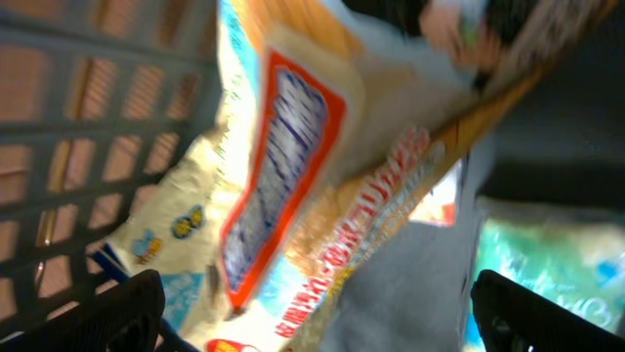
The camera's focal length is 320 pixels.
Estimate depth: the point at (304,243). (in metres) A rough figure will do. It's roughly 0.10 m from the lens.
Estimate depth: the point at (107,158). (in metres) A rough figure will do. It's roughly 0.14 m from the lens.
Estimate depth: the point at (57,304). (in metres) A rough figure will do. It's roughly 0.16 m from the lens.
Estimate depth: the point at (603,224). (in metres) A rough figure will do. It's roughly 0.11 m from the lens.
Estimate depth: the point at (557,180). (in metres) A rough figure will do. It's roughly 0.13 m from the lens.
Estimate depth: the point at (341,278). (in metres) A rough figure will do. It's roughly 0.10 m from the lens.
